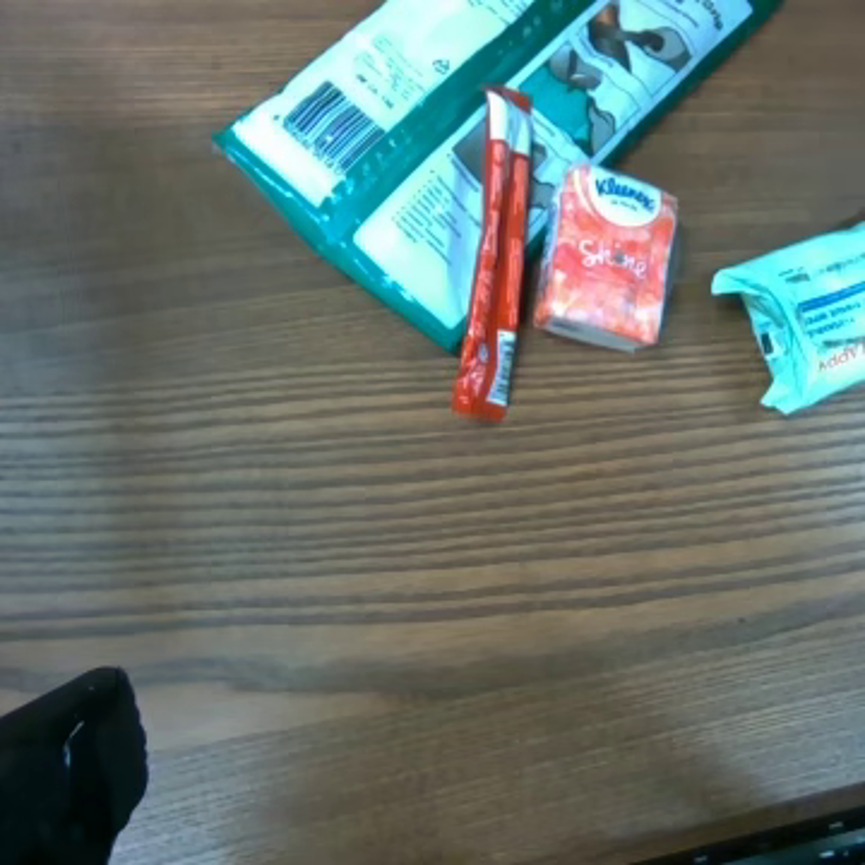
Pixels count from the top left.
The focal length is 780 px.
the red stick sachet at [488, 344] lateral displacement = left 1.4 centimeters
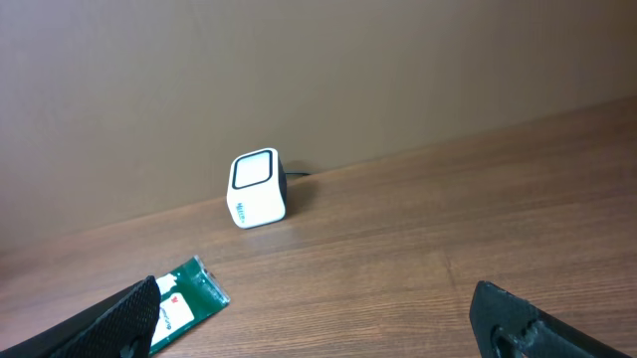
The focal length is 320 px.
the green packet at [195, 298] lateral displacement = left 15.0 centimeters
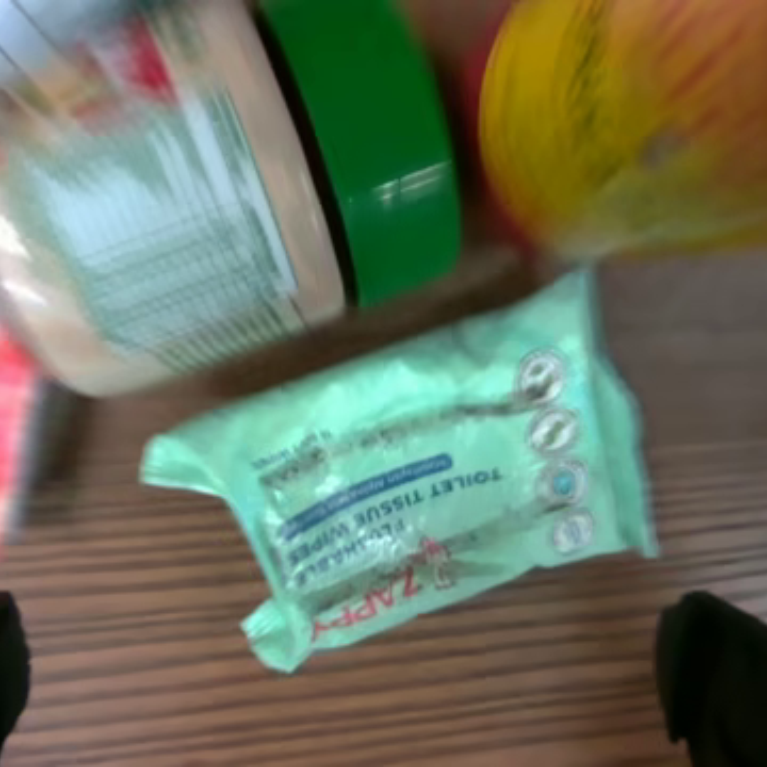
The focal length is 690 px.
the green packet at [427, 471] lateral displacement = right 2.0 centimeters
